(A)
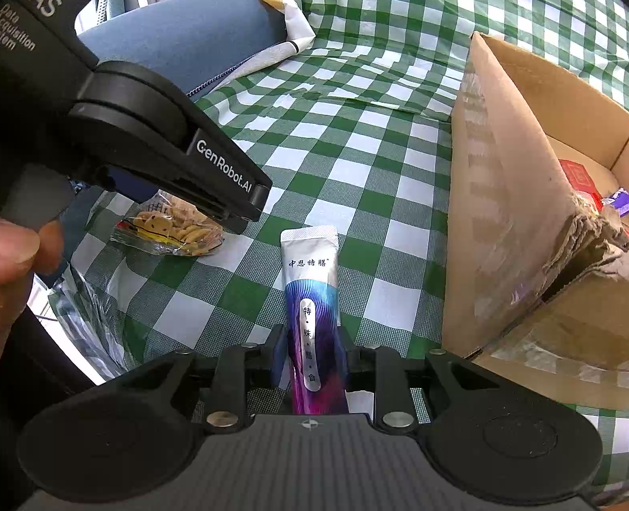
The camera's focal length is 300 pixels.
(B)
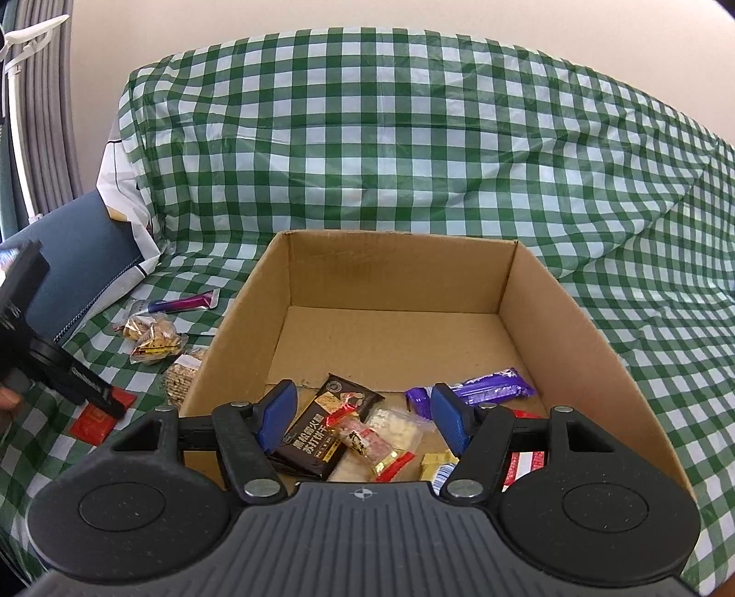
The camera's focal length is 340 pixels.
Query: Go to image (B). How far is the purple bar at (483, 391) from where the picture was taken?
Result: 11.4 in
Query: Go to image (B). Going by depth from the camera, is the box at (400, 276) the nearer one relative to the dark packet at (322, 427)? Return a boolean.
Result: False
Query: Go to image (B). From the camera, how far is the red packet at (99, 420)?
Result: 10.8 in
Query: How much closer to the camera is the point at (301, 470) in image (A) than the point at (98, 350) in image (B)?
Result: 13.1 in
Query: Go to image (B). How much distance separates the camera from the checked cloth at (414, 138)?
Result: 21.6 in
